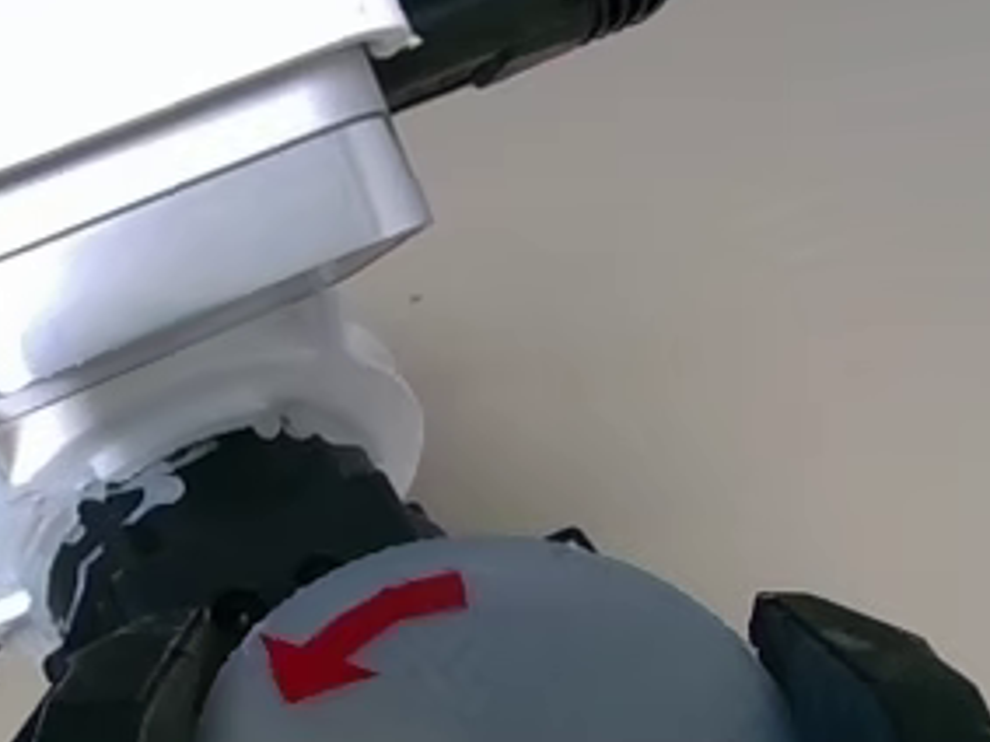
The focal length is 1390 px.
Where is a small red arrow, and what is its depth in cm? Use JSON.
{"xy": [316, 666], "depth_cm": 11.9}
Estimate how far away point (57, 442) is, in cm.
17.3
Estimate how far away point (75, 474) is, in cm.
17.6
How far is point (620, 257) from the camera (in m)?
0.528
